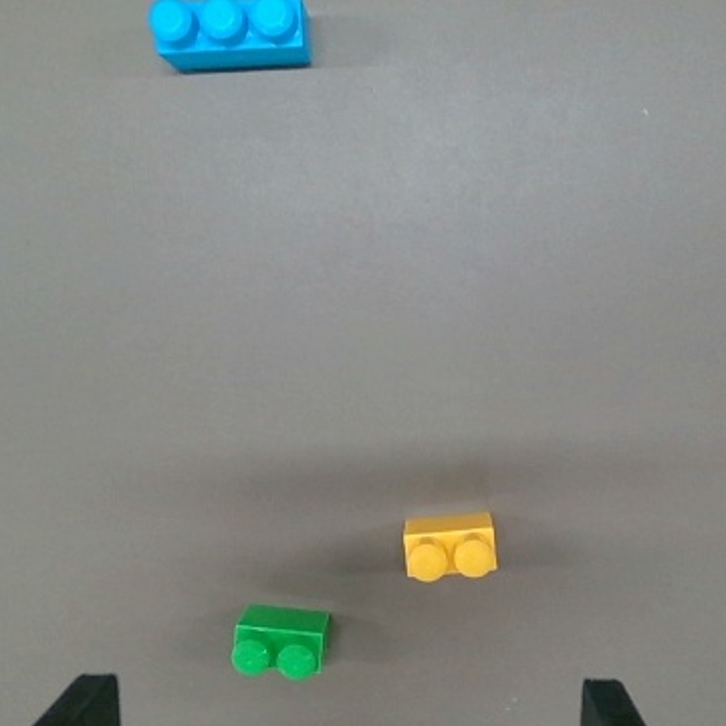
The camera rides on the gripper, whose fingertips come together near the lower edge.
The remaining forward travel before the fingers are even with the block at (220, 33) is 334 millimetres.
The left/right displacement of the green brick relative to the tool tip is 72 millimetres to the left.
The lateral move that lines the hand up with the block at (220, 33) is 102 millimetres to the left.
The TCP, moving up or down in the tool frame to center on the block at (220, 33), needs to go 258 millimetres up.
